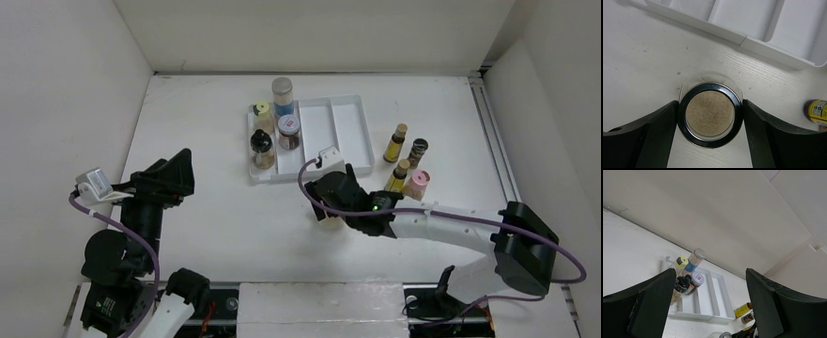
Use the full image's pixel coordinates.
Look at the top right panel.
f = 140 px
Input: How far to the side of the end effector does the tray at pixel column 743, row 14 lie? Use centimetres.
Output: right 5.6
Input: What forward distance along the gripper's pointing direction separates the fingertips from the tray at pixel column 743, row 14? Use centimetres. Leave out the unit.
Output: 17.8
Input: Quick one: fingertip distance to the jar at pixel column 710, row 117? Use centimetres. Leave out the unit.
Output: 2.0
